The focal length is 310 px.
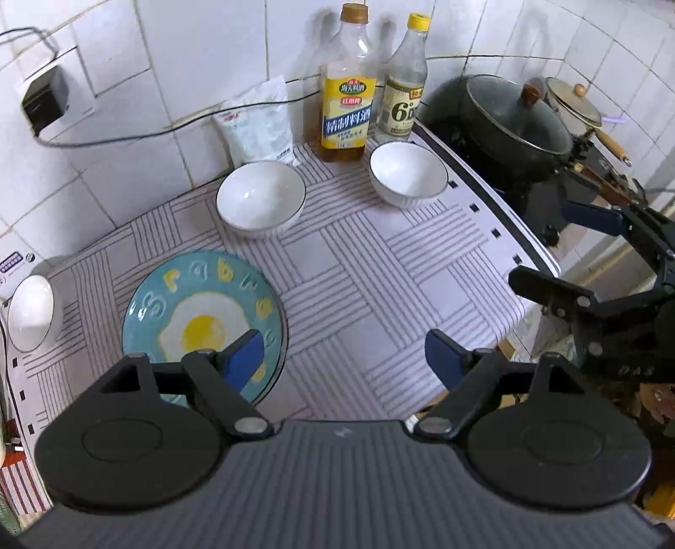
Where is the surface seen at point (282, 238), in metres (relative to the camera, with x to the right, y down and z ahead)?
(-0.081, -0.042, 0.443)

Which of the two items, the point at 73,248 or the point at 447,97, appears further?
the point at 447,97

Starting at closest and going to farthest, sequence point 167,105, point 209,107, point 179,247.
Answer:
point 167,105, point 209,107, point 179,247

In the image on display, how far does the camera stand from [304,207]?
46.8 centimetres

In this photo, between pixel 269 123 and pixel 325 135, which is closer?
pixel 269 123

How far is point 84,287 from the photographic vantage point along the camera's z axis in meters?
0.38

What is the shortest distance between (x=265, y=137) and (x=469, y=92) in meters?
0.39

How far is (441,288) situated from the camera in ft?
1.39

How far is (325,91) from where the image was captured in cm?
39.4

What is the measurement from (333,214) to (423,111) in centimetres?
37.6

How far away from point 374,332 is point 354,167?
279 millimetres

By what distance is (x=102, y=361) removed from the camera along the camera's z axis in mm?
336

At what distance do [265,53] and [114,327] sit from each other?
0.43 metres

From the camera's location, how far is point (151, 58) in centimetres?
26.0

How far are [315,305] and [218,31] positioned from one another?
372 millimetres

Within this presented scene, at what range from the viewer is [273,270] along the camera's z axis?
0.42 m

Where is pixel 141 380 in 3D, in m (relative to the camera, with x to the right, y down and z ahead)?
(-0.055, 0.031, 0.072)

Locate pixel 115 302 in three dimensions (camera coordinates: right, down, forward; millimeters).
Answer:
(-328, 49, 376)

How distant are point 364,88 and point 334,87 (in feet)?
0.14

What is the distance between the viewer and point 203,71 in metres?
0.32

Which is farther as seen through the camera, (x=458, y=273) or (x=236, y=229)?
(x=458, y=273)

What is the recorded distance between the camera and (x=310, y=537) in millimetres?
34

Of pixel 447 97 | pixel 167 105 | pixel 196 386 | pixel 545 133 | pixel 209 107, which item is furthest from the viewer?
pixel 447 97
